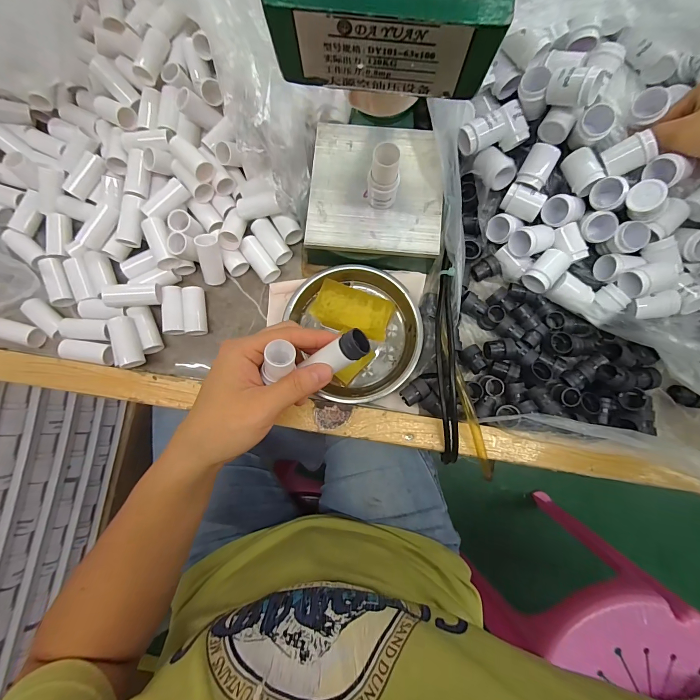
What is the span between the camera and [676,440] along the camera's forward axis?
1.060 feet

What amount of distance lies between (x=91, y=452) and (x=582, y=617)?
76.5 cm

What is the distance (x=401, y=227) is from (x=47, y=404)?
450mm

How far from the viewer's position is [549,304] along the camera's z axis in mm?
327

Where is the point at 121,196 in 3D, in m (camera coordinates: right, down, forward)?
(-0.221, -0.148, 0.331)

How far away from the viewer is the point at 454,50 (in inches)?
5.42

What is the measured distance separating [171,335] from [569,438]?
1.268 feet

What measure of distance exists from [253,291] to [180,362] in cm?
10.4

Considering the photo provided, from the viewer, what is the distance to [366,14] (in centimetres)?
12.8

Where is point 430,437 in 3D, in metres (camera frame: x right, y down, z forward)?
(0.073, 0.079, 0.312)

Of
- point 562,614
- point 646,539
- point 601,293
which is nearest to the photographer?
point 601,293

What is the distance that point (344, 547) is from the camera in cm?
36.4

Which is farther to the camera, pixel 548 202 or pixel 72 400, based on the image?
pixel 72 400

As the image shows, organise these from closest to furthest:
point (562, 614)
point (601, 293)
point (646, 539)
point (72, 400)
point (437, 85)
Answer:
point (437, 85), point (601, 293), point (72, 400), point (562, 614), point (646, 539)

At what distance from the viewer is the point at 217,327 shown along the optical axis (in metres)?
0.35

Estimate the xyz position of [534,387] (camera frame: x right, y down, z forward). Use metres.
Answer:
(0.172, 0.035, 0.321)

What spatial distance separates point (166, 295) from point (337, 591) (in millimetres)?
303

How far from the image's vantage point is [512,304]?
1.077 ft

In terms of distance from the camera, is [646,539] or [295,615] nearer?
[295,615]

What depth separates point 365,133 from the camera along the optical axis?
0.33 metres

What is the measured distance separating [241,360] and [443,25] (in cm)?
19.9

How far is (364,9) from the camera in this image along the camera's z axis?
0.13 metres

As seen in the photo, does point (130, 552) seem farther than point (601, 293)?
No
